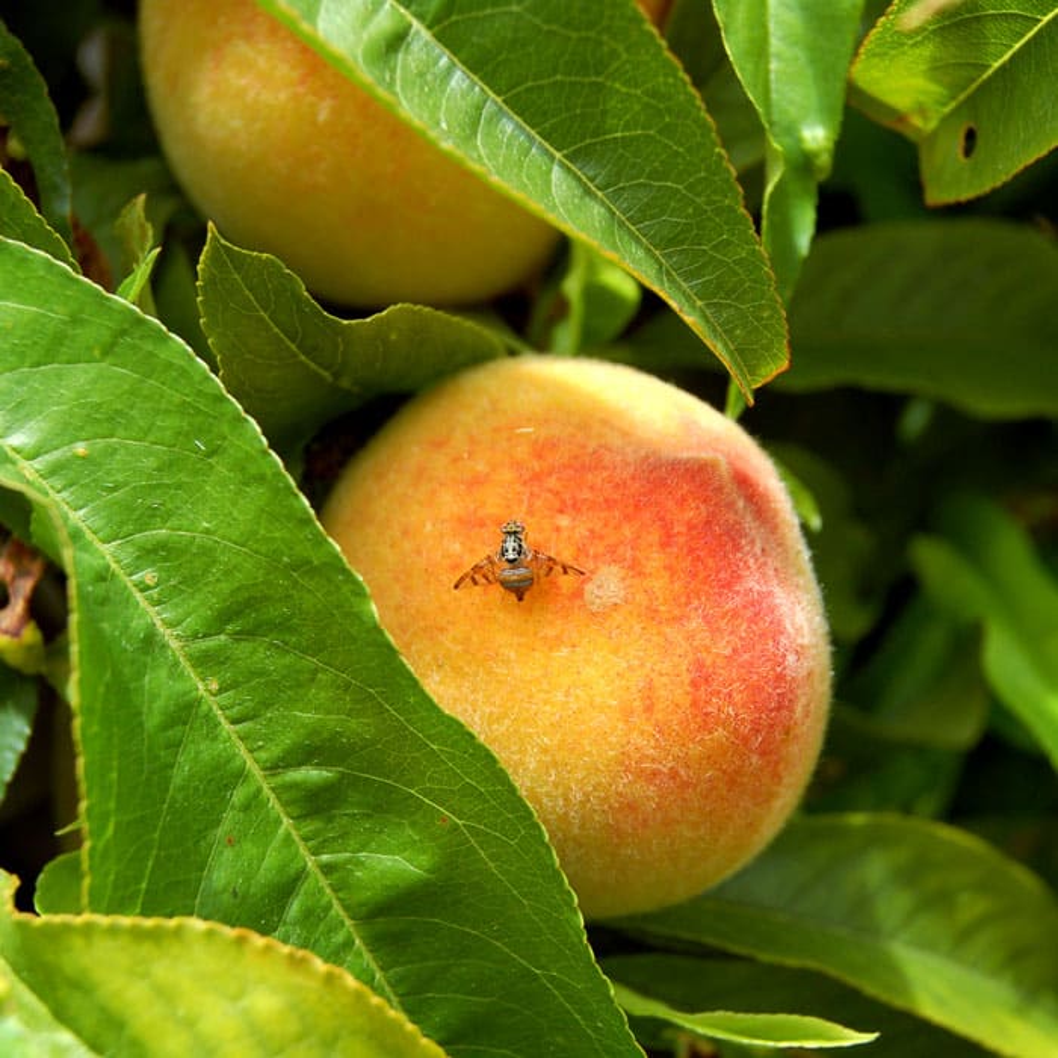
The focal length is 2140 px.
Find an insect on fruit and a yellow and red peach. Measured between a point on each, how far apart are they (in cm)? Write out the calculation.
Insect on fruit: at (514, 564), depth ≈ 22.0 cm
Yellow and red peach: at (609, 647), depth ≈ 22.1 cm
Gap in the image plane ≈ 1.3 cm
Depth gap = 22.1 − 22.0 = 0.1 cm
Straight-line distance = √(gap in the image plane² + depth gap²) = √(1.3² + 0.1²) = 1.3 cm
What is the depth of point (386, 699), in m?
0.205
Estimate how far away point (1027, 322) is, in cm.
31.8
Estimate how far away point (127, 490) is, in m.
0.204
